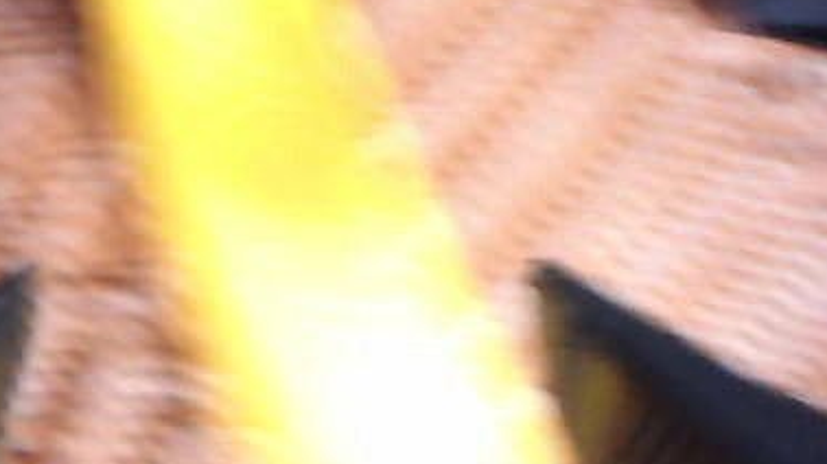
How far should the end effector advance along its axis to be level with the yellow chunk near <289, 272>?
3.8 centimeters
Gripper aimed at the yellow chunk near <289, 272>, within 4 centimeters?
yep
